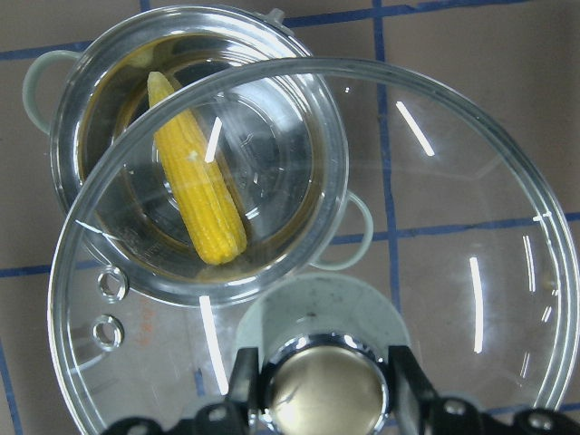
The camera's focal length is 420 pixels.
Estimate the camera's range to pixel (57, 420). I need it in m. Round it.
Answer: ~0.53m.
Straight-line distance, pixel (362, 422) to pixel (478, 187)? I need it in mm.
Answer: ~396mm.
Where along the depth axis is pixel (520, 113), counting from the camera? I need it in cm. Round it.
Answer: ~45cm.
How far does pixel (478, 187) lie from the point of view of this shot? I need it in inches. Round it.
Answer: ~19in.
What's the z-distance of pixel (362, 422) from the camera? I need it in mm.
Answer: ~138mm.
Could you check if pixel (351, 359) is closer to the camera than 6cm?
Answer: No.
